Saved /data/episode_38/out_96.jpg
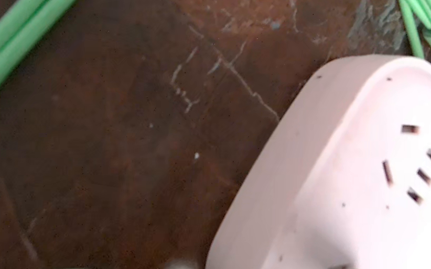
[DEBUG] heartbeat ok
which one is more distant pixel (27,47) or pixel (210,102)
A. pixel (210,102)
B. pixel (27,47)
A.
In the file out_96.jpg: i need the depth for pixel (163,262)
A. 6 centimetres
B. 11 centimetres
B.
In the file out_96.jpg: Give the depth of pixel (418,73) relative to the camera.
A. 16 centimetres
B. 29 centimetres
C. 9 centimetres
C.
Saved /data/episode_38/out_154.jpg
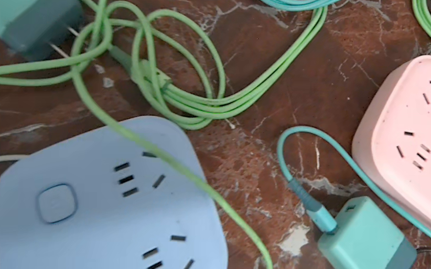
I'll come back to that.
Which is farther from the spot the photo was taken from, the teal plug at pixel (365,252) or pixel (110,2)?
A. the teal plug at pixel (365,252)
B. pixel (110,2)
B.
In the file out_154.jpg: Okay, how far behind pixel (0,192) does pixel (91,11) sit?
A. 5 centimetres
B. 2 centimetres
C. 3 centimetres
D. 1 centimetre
A.
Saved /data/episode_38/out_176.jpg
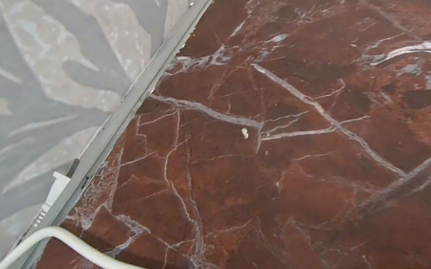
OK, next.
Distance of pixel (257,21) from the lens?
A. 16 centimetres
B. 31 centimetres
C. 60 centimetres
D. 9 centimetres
B.
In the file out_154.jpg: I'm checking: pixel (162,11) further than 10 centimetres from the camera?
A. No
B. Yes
B.
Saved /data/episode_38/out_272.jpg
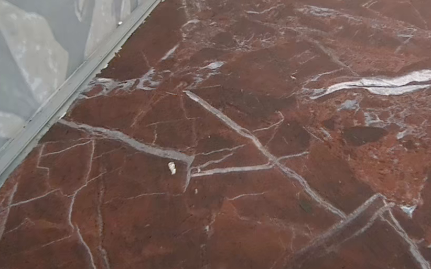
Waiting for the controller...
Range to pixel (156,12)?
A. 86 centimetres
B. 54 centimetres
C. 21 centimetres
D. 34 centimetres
D.
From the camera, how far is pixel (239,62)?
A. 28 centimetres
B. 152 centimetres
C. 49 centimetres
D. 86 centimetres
A.
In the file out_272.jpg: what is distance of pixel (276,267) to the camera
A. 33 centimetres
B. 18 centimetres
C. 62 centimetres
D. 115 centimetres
B.
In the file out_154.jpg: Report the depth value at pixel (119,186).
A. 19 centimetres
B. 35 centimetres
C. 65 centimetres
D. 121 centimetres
A.
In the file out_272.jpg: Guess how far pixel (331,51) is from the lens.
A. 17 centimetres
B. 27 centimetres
B.
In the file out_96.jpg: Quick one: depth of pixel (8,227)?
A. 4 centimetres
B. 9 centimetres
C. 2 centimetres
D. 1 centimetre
B.
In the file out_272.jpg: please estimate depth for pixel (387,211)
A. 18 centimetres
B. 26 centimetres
A.
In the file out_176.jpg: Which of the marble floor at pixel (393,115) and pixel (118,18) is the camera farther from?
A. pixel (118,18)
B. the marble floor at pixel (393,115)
A.
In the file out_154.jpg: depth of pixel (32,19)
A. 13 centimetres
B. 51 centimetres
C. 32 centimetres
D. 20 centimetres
D.
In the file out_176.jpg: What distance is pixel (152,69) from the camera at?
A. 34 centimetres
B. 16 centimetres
A.
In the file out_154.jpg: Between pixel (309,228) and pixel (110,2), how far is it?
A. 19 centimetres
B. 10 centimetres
A.
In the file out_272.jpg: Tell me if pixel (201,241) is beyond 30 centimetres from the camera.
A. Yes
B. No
B.
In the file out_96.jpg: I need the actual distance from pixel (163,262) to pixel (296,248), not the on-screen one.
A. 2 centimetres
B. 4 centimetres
B.
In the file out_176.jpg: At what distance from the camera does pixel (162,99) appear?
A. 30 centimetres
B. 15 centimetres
A.
